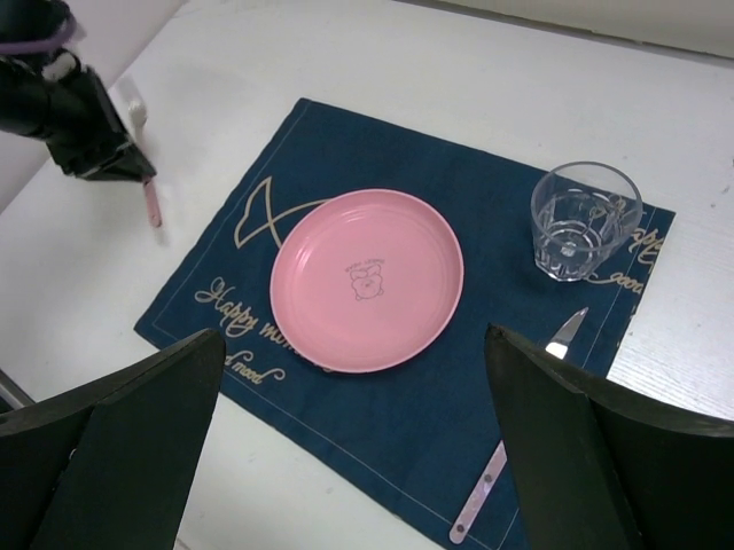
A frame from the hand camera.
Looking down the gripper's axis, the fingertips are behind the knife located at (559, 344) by 13.4cm.
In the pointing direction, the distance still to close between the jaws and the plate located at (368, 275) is 22.8cm.
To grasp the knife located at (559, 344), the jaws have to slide right.
